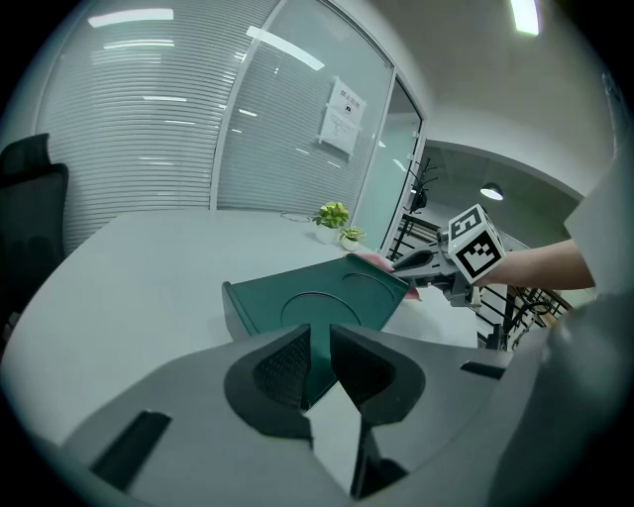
Question: Give the pixel coordinates of any box.
Answer: (317, 302)

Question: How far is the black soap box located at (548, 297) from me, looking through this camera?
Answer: I can't see the black soap box here.

Question: How far does point (259, 169) lie from the point of view of this shot?
Answer: 0.683 m.

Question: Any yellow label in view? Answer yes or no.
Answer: No.

